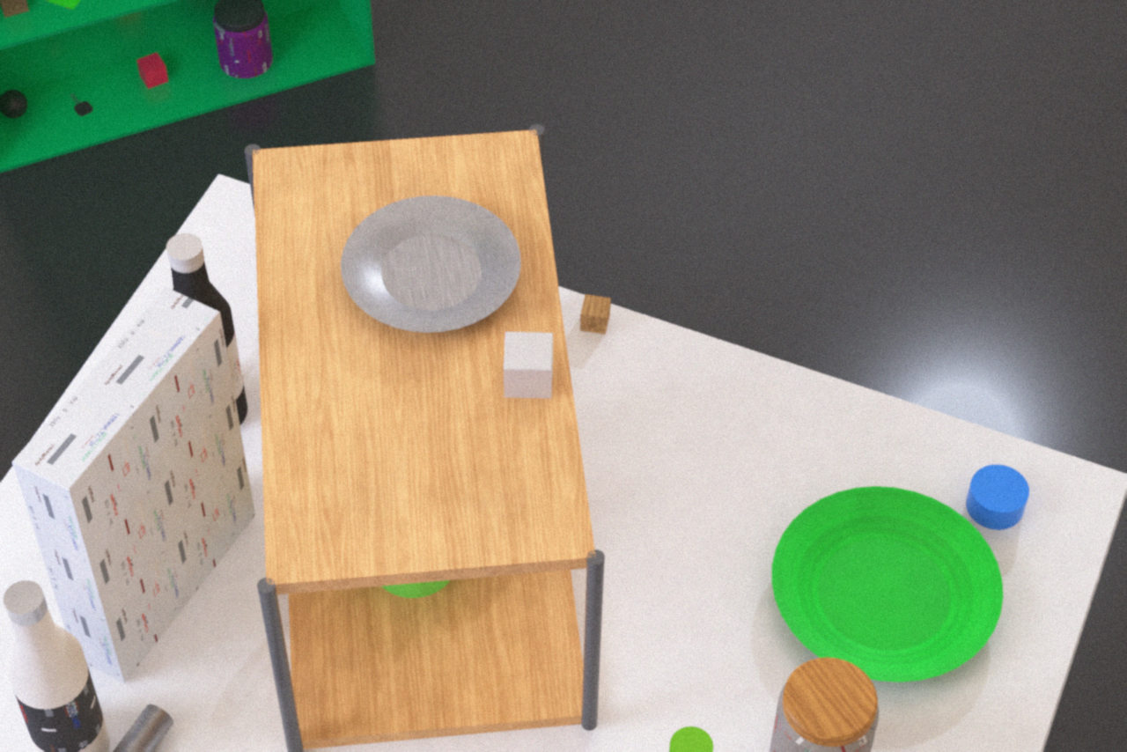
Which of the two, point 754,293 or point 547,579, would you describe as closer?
point 547,579

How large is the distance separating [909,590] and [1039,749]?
0.180m

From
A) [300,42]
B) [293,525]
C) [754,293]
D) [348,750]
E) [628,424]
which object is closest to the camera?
[293,525]

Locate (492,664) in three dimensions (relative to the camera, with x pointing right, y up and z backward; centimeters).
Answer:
(-6.0, -24.4, -188.8)

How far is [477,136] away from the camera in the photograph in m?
1.933

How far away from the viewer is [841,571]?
196.1 cm

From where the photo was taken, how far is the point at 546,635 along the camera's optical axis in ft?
6.252

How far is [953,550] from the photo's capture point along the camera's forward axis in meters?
1.966

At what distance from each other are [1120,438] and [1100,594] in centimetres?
25.6

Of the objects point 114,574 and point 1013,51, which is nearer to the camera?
point 114,574

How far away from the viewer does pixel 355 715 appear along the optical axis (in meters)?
1.857

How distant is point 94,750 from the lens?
182.1 centimetres

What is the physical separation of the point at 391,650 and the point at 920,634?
0.454 meters

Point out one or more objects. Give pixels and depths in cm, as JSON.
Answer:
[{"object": "plate", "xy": [887, 583], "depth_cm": 195.4}]

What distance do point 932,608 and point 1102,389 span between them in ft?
3.951

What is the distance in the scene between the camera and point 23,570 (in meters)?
1.958

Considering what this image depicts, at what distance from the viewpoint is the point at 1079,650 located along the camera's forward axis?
280.0 cm

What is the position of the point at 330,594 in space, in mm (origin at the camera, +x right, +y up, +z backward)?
(-201, -189, -1928)
